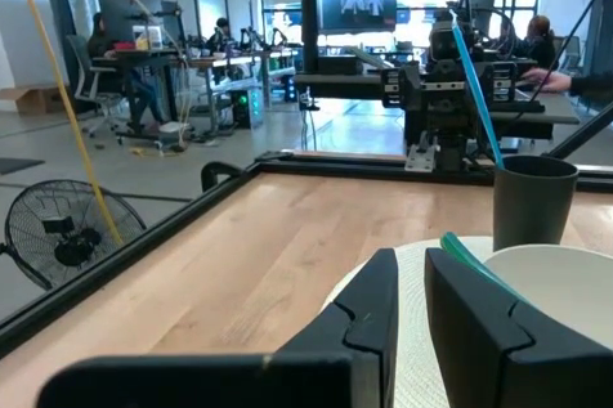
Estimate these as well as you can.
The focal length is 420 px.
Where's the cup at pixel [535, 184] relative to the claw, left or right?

right

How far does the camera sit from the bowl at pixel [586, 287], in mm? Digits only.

351

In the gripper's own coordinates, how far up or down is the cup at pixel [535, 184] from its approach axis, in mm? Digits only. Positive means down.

67

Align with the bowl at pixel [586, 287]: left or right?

right

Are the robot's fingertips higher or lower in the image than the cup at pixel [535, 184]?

lower

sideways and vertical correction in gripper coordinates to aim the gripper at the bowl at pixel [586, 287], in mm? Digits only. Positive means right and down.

(174, 142)

